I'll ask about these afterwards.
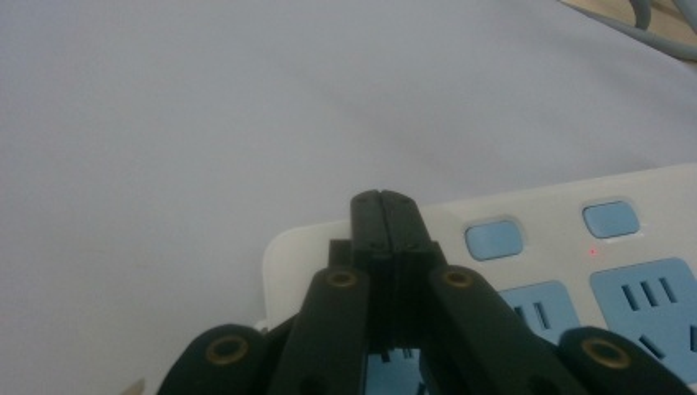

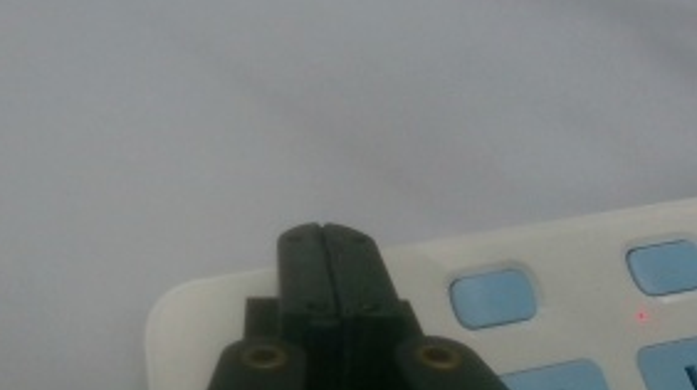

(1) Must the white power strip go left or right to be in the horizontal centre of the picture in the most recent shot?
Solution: Left.
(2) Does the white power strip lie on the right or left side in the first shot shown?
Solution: Right.
